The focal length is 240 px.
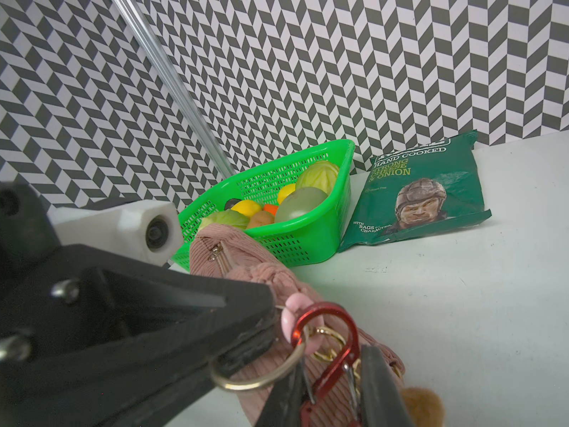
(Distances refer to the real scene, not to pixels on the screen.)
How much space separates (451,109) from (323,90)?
0.787 feet

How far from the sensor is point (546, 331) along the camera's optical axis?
15.7 cm

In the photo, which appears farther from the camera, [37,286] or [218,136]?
[218,136]

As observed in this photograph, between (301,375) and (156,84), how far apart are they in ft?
2.473

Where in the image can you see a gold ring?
(251, 386)

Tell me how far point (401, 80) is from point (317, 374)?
0.472 m

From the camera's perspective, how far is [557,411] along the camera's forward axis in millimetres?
127

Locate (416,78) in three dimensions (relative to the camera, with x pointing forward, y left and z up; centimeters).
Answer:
(39.7, -23.1, 21.9)

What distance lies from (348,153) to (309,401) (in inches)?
13.98

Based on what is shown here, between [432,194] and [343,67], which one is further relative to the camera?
[343,67]

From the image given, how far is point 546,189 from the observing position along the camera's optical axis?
0.827 ft

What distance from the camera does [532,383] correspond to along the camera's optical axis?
0.142 m

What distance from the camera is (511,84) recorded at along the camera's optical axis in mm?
340

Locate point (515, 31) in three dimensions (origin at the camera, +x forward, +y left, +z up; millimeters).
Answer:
(312, -329, 243)

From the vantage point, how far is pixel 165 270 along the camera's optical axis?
9.6cm

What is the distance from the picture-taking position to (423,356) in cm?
18.8

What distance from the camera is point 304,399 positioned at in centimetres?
6.7

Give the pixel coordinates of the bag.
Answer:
[251, 266]

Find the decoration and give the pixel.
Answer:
(423,404)

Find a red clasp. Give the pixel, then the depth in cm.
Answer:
(350, 341), 8.0 cm

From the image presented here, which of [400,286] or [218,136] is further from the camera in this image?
[218,136]
